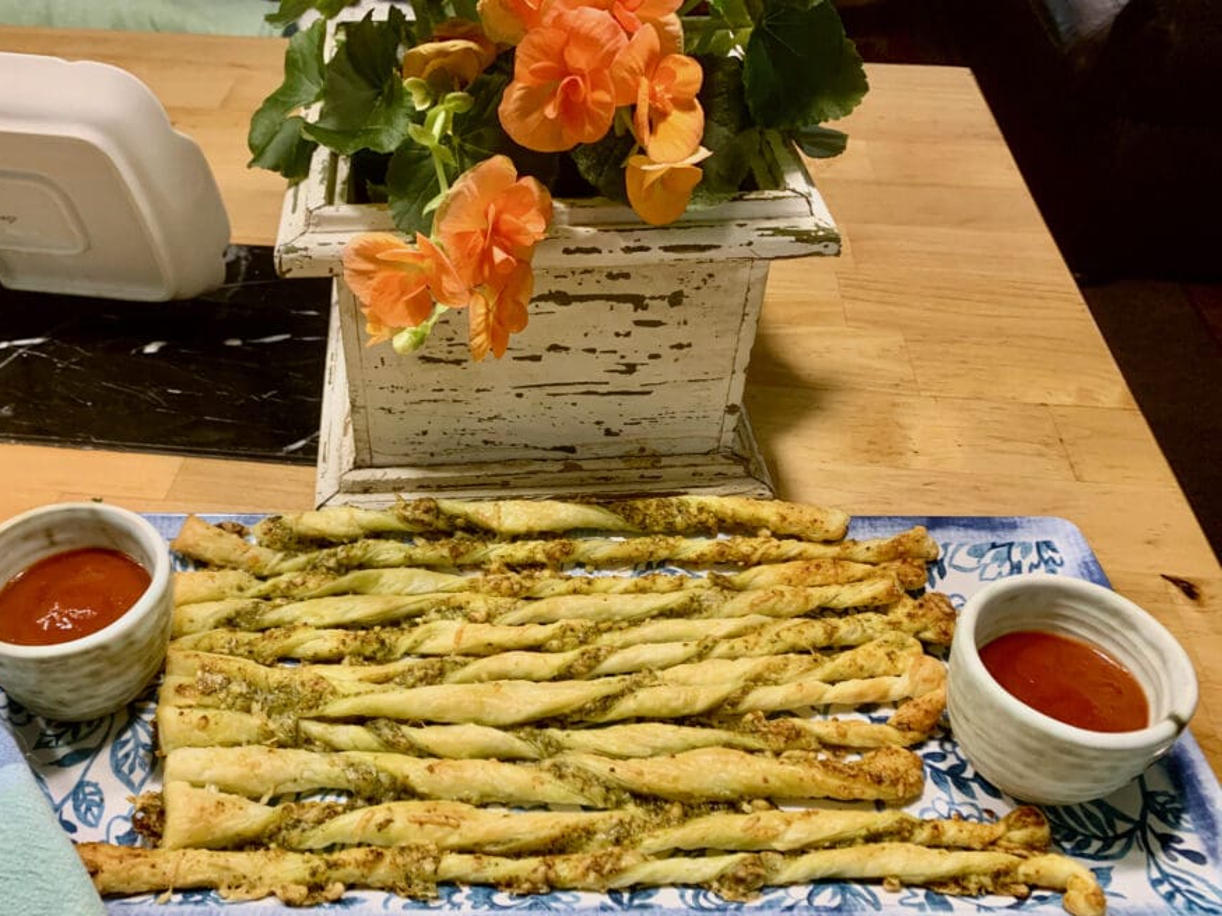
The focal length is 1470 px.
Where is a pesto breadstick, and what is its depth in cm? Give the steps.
Position in the image: (579, 873)
Edge pixels: (85, 866), (1095, 880)
Apparent size = √((1095 - 85)² + (880 - 866)²) = 1010 px
Actual size ≈ 28.9 cm
Distance = focal length · actual size / apparent size = 1470 · 28.9 / 1010 = 42.1 cm
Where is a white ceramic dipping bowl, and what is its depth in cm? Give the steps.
Position in the image: (1049, 740)
Edge pixels: (948, 680), (1196, 704)
Apparent size = √((1196 - 948)² + (704 - 680)²) = 249 px
Actual size ≈ 7.3 cm
Distance = focal length · actual size / apparent size = 1470 · 7.3 / 249 = 43.1 cm
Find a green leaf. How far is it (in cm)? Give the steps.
Position in the image: (283, 104)
Edge pixels: (270, 169), (318, 23)
Apparent size = √((318 - 270)² + (169 - 23)²) = 154 px
Actual size ≈ 5.1 cm
Distance = focal length · actual size / apparent size = 1470 · 5.1 / 154 = 48.7 cm
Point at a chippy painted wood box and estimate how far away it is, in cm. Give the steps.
Position in the image: (573, 357)
Edge pixels: (325, 400), (836, 249)
Apparent size = √((836 - 325)² + (400 - 249)²) = 533 px
Actual size ≈ 18.6 cm
Distance = focal length · actual size / apparent size = 1470 · 18.6 / 533 = 51.3 cm
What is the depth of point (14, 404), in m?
0.576
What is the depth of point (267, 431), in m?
0.569
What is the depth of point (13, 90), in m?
0.516
